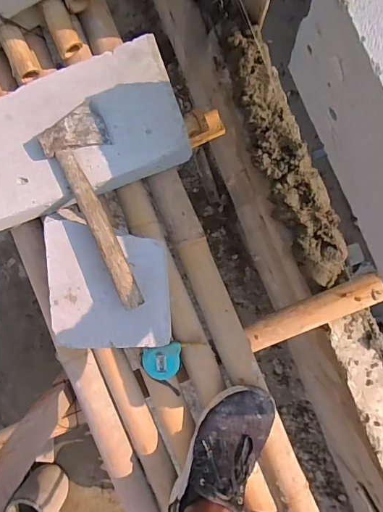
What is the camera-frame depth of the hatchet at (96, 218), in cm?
63.9
